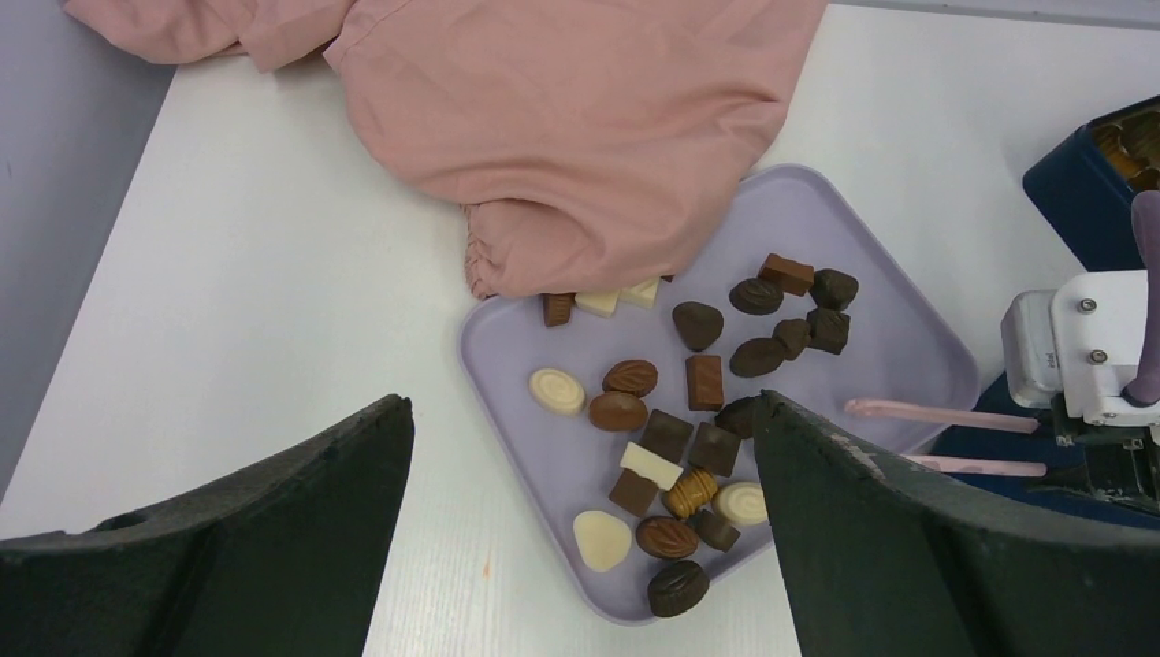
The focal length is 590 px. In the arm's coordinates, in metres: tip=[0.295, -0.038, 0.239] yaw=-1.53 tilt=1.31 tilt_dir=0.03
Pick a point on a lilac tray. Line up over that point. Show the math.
Lilac tray: pixel (904, 362)
Where the gripper would land: (566, 516)
Gap right in the image ≈ 0.233 m
Gap up in the image ≈ 0.103 m
Image right, in the arm's axes = (cos(yaw), sin(yaw)) = (cos(-1.53), sin(-1.53)) = (0.041, -0.999)
Image up, in the arm's axes = (-sin(yaw), cos(yaw)) = (0.999, 0.041)
Move = gap right · image right + gap up · image up = 0.233 · (0.041, -0.999) + 0.103 · (0.999, 0.041) = (0.112, -0.229) m
New position = tip + move = (0.295, -0.038) + (0.112, -0.229) = (0.407, -0.267) m
Distance to move = √(0.112² + (-0.229)²) = 0.255 m
Already lined up (within 0.02 m)? 0.255 ≥ 0.02, so no
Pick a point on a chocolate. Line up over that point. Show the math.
Chocolate: pixel (698, 320)
Where the gripper would land: (566, 516)
Gap right in the image ≈ 0.084 m
Gap up in the image ≈ 0.120 m
Image right, in the arm's axes = (cos(yaw), sin(yaw)) = (cos(-1.53), sin(-1.53)) = (0.041, -0.999)
Image up, in the arm's axes = (-sin(yaw), cos(yaw)) = (0.999, 0.041)
Move = gap right · image right + gap up · image up = 0.084 · (0.041, -0.999) + 0.120 · (0.999, 0.041) = (0.123, -0.079) m
New position = tip + move = (0.295, -0.038) + (0.123, -0.079) = (0.418, -0.117) m
Distance to move = √(0.123² + (-0.079)²) = 0.146 m
Already lined up (within 0.02 m)? 0.146 ≥ 0.02, so no
